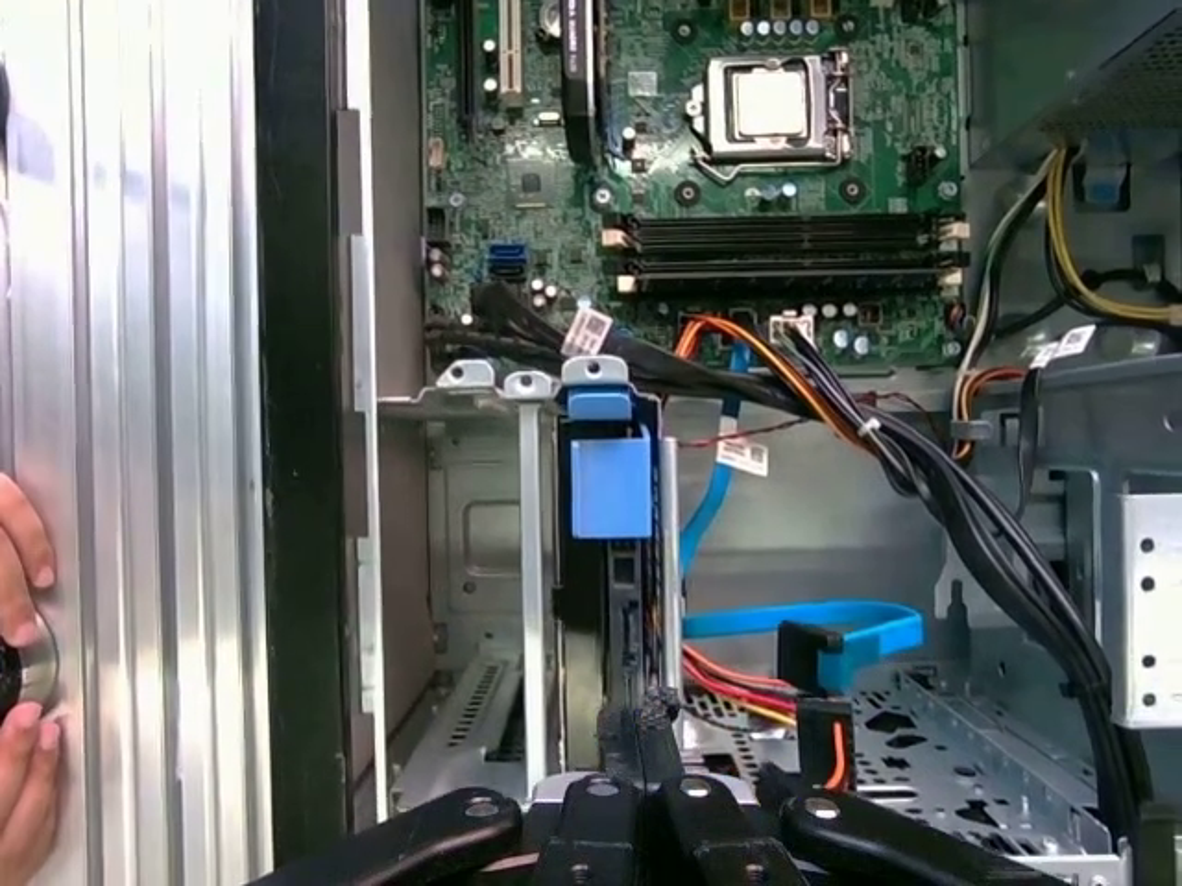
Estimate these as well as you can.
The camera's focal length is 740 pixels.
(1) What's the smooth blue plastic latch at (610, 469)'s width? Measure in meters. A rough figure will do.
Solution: 0.02 m
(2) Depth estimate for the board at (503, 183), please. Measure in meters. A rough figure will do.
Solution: 0.33 m
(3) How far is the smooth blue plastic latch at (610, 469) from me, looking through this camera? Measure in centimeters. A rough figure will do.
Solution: 19 cm
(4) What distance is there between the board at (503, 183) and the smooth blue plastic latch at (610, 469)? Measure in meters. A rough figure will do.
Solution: 0.19 m
